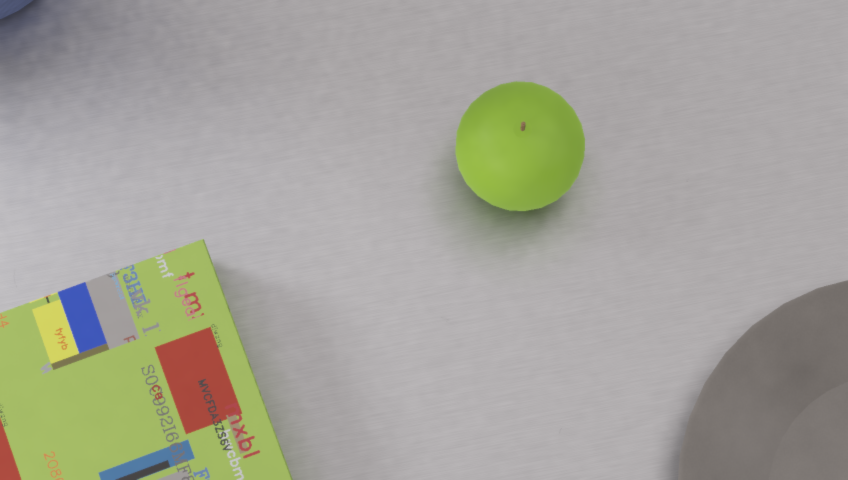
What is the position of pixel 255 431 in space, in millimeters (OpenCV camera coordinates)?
(-91, 103, 1340)

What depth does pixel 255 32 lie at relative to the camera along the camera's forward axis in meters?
1.449

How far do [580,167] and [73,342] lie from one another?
29.7cm

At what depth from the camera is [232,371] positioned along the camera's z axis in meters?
1.349

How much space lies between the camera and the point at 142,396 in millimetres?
1345

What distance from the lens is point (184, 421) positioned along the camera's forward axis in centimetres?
134.2

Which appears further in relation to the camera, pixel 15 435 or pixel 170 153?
pixel 170 153

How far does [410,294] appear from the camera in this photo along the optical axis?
1.411 metres

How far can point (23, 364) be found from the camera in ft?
4.426

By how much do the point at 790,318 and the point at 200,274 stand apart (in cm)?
32.9

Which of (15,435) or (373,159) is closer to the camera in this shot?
(15,435)

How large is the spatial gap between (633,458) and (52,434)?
322 millimetres

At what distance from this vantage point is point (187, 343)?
4.437 ft

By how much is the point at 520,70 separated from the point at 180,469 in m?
0.310

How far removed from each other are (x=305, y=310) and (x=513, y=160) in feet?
0.492

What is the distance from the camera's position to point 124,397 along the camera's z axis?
4.412 feet

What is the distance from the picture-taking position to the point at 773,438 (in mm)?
1386

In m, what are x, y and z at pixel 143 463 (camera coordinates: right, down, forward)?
(-0.151, 0.120, 1.336)

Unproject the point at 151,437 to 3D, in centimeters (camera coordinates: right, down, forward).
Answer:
(-14.7, 10.6, 133.9)

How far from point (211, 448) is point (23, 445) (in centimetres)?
10.1
